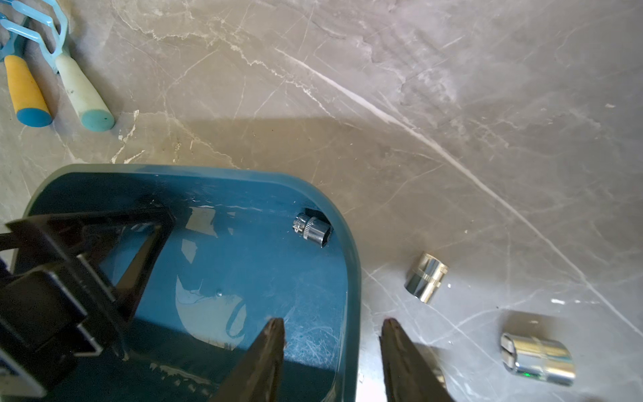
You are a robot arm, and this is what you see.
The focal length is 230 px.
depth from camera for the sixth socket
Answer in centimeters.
12.0
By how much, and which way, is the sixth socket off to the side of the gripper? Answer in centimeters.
right by 11.2
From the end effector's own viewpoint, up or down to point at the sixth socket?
down
